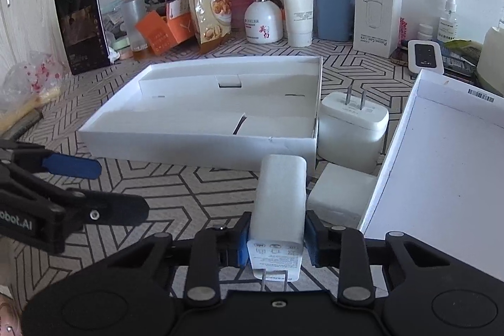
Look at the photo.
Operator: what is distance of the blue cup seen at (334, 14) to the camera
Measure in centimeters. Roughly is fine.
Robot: 45cm from the camera.
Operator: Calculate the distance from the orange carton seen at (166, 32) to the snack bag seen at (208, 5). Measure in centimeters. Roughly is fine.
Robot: It's about 11cm.
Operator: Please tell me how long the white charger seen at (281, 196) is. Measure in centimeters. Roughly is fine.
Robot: It's about 7cm long.
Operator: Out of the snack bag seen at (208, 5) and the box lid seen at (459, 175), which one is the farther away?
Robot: The snack bag sits farther back.
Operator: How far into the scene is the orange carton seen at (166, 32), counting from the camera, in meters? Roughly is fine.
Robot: It's about 0.47m away.
